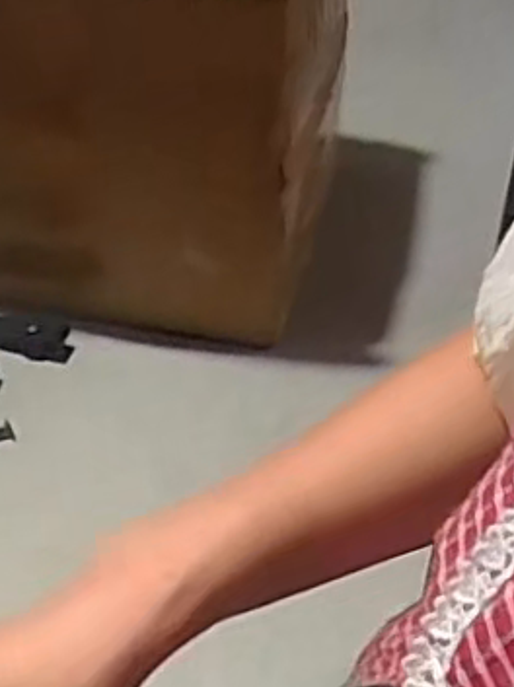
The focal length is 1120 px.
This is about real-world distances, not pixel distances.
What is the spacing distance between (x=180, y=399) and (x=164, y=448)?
0.114 feet

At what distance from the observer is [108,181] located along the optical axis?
2.368 ft

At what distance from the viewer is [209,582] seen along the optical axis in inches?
16.25

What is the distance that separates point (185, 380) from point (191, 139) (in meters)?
0.149

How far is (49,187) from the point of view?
2.399ft

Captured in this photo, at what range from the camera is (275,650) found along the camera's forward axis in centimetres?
56.3

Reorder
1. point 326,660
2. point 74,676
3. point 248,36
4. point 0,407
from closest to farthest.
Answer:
point 74,676, point 326,660, point 248,36, point 0,407

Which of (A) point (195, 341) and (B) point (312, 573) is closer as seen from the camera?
(B) point (312, 573)

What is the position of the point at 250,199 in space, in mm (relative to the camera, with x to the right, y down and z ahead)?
(-5, -90, 718)

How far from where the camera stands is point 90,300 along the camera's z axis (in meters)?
0.794

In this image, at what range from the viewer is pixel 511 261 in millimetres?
421

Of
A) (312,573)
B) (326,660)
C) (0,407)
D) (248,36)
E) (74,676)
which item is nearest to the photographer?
(74,676)

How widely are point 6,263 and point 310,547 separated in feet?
1.369

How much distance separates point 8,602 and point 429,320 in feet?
1.169

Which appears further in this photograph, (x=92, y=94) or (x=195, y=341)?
(x=195, y=341)

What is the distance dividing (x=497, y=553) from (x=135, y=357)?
0.479m

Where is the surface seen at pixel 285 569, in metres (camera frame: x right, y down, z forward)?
(0.011, 0.092, 0.451)

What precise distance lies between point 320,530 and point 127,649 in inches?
3.76

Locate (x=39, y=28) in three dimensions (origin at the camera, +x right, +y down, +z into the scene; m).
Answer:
(-0.121, -0.174, 0.637)

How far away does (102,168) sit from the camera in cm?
71.6

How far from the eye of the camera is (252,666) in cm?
55.6

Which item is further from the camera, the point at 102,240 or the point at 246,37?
the point at 102,240

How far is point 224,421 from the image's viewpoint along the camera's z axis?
70.5cm
